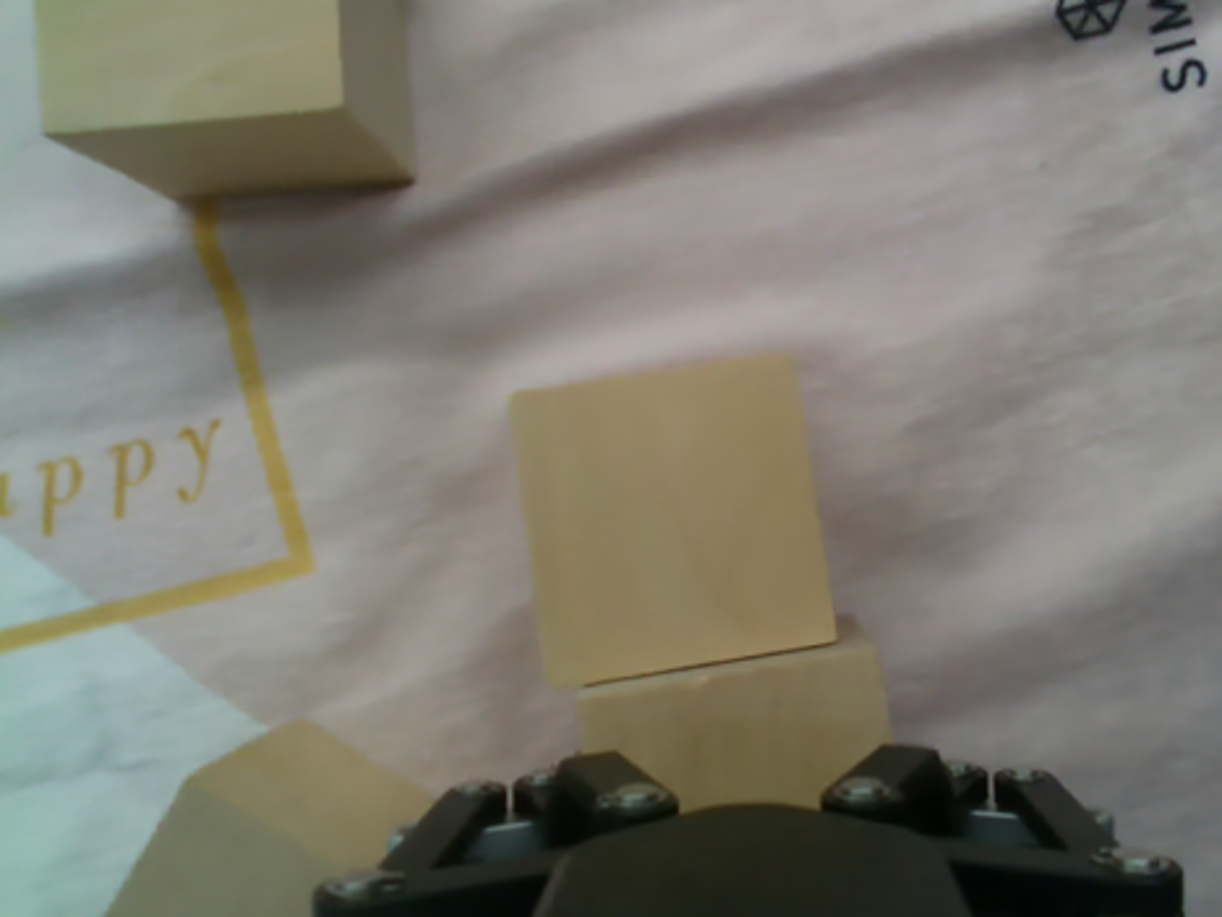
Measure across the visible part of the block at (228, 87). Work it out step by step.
True size ~ 7.7 cm
Edges: (40, 87), (408, 87)
Apparent size = 408 - 40 = 368 px
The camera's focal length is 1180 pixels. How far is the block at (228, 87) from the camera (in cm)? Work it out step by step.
Distance from the camera = focal length * true size / apparent size = 1180 * 7.7 / 368 = 24.7 cm
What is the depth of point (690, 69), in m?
0.299
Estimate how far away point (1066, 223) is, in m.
0.302
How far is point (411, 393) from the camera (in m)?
0.292
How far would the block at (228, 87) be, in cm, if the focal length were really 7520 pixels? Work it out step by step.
Distance from the camera = focal length * true size / apparent size = 7520 * 7.7 / 368 = 157.3 cm
